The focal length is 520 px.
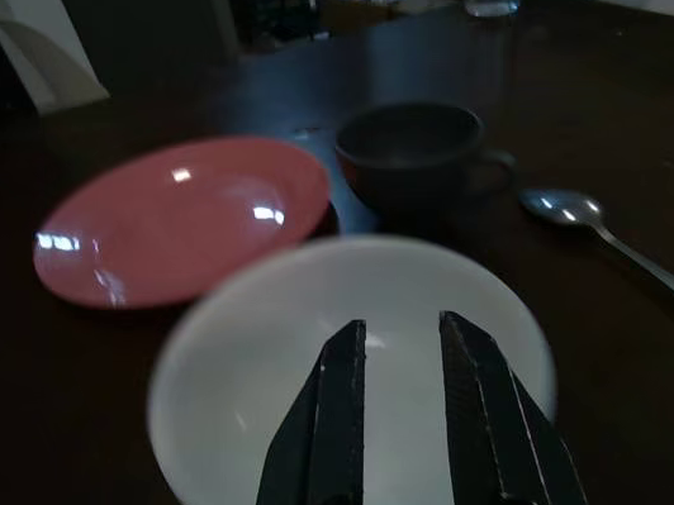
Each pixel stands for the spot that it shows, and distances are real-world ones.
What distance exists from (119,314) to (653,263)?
30.3 centimetres

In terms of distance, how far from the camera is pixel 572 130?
41.6cm

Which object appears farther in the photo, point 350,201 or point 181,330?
point 350,201

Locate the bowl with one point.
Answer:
(274, 346)

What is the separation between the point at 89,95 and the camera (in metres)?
0.91

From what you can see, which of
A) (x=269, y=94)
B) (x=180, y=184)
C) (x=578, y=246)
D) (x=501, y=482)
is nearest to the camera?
(x=501, y=482)

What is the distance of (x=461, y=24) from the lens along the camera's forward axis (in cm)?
69.4

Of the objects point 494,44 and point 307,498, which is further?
point 494,44

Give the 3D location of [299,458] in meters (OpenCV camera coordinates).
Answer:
(-0.005, 0.029, 0.070)

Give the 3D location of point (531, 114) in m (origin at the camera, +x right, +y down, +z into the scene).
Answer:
(0.173, -0.123, 0.451)

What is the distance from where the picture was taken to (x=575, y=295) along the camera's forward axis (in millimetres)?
262

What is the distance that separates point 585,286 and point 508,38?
0.47 meters

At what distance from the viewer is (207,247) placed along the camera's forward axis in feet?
1.15

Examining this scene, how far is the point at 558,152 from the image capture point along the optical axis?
15.32 inches

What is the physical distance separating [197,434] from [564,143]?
0.35m

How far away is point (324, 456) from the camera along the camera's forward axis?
0.07 m

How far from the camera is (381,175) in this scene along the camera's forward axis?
0.967 ft
